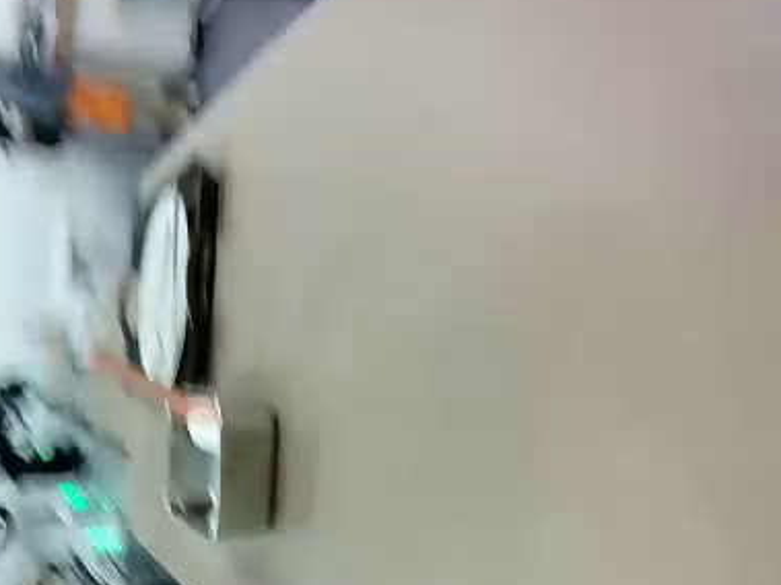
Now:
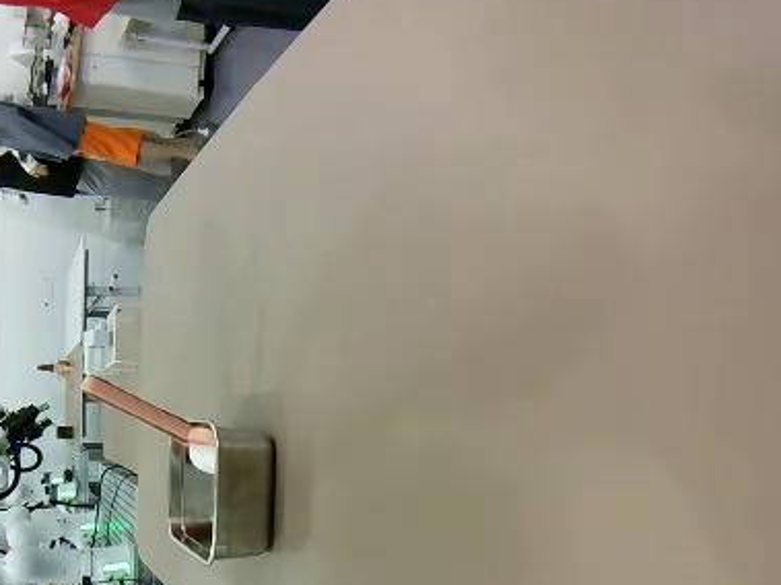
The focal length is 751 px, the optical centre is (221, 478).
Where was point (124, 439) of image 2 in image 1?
[114, 410]
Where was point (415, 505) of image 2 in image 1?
[430, 496]
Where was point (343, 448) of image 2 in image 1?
[352, 432]
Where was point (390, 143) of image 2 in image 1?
[408, 120]
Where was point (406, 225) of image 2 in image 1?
[426, 206]
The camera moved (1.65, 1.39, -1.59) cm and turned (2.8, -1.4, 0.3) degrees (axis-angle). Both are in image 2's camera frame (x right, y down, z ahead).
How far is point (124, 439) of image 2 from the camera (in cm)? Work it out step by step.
Same point in image 1: (114, 410)
Lens distortion: small
Corrected for the turn = (114, 410) rotated by (-2.8, 1.4, -0.3) degrees = (133, 448)
Parallax in x = 133 - 124 = 9 px, too small to triangulate
Estimated depth ~ 243.0 cm
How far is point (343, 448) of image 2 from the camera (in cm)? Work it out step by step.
Same point in image 1: (352, 432)
Lens distortion: small
Corrected for the turn = (352, 432) rotated by (-2.8, 1.4, -0.3) degrees = (371, 468)
Parallax in x = 371 - 343 = 28 px
Pixels from centre = 371 - 221 = 150 px
Depth = (focal length * move right - pixels from centre * move ahead) / parallax = (751 * 1.65 - 150 * (-1.59)) / 28 = (1239.15 - (-238.5)) / 28 = 1477.65 / 28 = 52.8 cm
